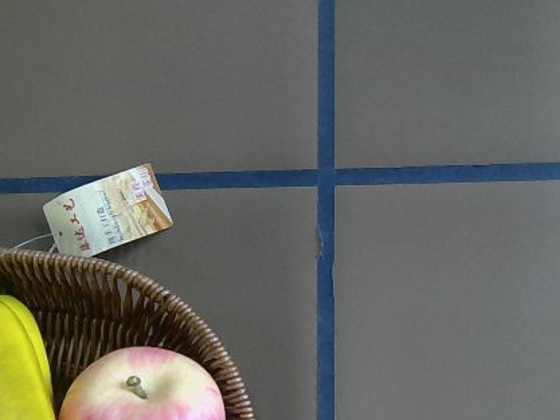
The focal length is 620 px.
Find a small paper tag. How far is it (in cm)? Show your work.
Pixel: (120, 208)
Opposite edges: (53, 233), (160, 193)
Size in pixels = √((160 − 53)² + (233 − 193)²) = 114 px
Actual size ≈ 7.0 cm
Distance = focal length × actual size ÷ size in pixels = 620 × 7.0 ÷ 114 = 38.1 cm
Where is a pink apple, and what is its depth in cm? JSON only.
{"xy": [144, 413], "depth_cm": 29.2}
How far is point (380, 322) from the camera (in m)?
0.362
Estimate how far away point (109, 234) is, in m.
0.375
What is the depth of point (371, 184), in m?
0.366
